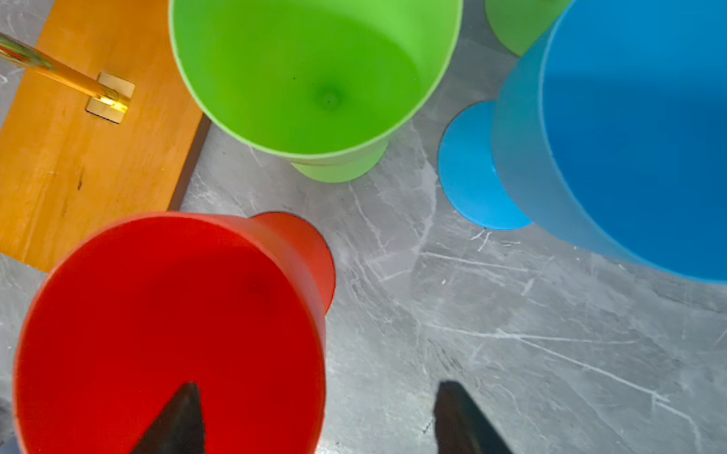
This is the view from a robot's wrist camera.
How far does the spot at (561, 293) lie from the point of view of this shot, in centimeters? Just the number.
29.2

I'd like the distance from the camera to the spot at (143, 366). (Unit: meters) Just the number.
0.168

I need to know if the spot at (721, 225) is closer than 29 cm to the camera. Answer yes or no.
Yes

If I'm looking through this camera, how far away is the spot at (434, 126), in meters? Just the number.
0.286

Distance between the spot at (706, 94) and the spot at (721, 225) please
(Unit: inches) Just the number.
1.9

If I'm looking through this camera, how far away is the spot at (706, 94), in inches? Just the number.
6.6

